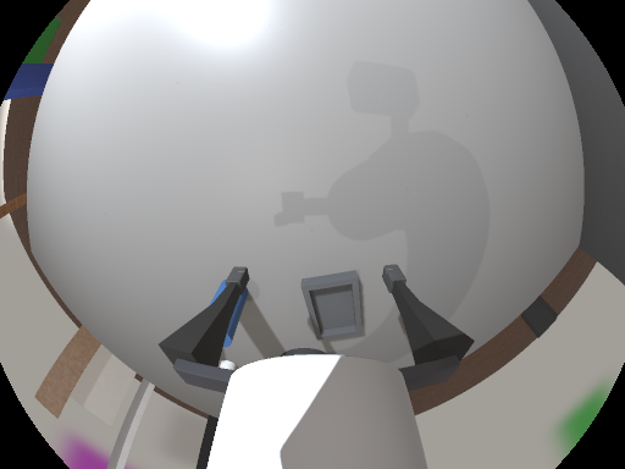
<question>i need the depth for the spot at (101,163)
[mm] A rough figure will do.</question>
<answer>169</answer>
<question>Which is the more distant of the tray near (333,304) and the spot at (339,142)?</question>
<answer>tray near (333,304)</answer>
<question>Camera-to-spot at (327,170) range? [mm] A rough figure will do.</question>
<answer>188</answer>
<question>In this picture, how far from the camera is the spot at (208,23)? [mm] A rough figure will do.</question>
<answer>115</answer>
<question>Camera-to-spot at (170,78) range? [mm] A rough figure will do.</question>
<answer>139</answer>
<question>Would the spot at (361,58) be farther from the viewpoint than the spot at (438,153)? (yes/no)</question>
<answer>no</answer>
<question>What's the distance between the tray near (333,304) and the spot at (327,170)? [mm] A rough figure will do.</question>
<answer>162</answer>
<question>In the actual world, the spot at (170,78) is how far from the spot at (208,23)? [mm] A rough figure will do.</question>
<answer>71</answer>
